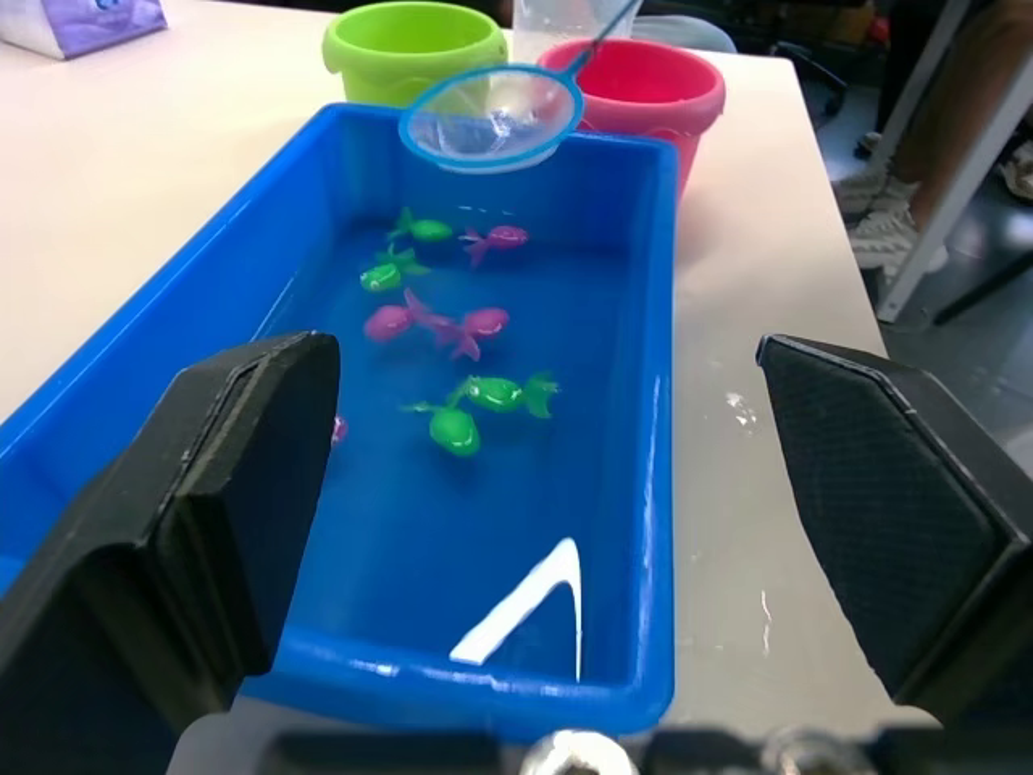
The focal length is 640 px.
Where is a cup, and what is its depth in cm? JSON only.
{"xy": [384, 65], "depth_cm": 36.0}
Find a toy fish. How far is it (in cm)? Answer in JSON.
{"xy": [425, 230], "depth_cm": 35.9}
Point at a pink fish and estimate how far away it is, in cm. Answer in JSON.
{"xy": [504, 238], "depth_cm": 35.0}
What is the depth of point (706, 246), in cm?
39.9
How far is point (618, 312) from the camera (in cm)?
32.2
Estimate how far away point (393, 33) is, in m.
0.435
